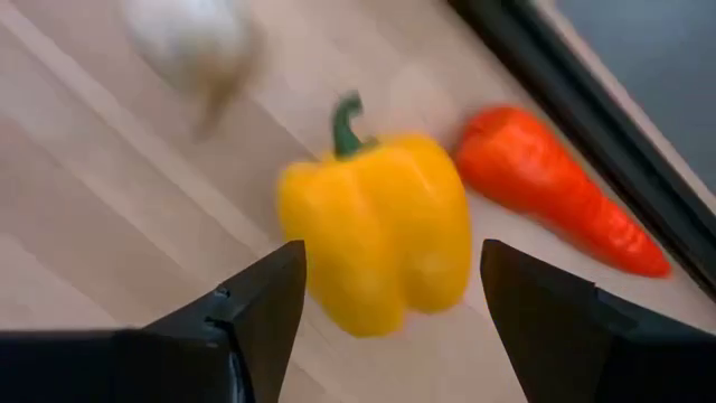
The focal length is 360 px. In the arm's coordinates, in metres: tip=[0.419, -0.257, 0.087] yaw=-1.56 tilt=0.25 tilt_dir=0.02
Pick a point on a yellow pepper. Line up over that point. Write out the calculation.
Yellow pepper: pixel (382, 230)
Where the gripper would land: (387, 252)
Error right in the image ≈ -0.002 m
Error up in the image ≈ 0.008 m
Image right, in the arm's axes = (cos(yaw), sin(yaw)) = (cos(-1.56), sin(-1.56)) = (0.011, -1.000)
Image up, in the arm's axes = (-sin(yaw), cos(yaw)) = (1.000, 0.011)
Move = error right × image right + error up × image up = -0.002 × (0.011, -1.000) + 0.008 × (1.000, 0.011) = (0.008, 0.002) m
New position = tip + move = (0.419, -0.257) + (0.008, 0.002) = (0.427, -0.255) m
Length of the move = √(0.008² + 0.002²) = 0.008 m
Lined up before moving (within 0.02 m)? 0.008 < 0.02, so yes
